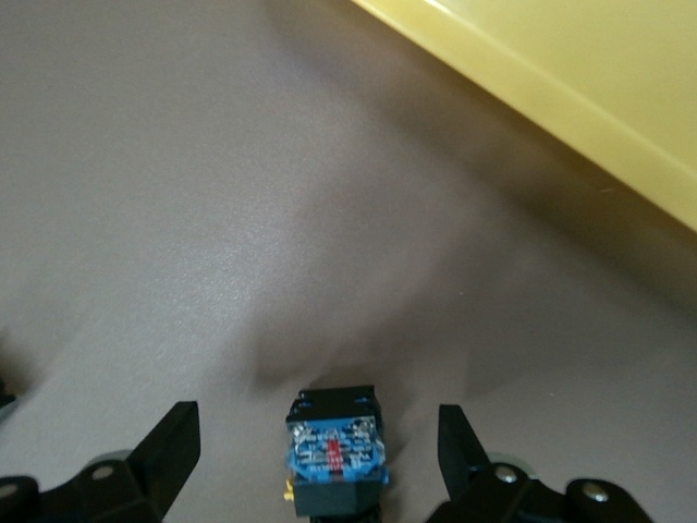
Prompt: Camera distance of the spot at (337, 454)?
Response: 0.150 meters

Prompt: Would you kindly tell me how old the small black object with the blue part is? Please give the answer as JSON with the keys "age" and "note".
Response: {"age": null, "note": "The age can't be told from the photo."}

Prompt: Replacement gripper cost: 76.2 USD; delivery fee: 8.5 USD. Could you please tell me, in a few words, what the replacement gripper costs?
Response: 76.2 USD

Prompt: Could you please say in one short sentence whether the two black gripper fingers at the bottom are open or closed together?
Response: The gripper fingers are open, with a gap between them.

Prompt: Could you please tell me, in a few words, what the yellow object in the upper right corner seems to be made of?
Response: Smooth, glossy plastic

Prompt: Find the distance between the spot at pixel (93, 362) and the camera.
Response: 0.183 meters

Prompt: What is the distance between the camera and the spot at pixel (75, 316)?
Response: 0.181 meters

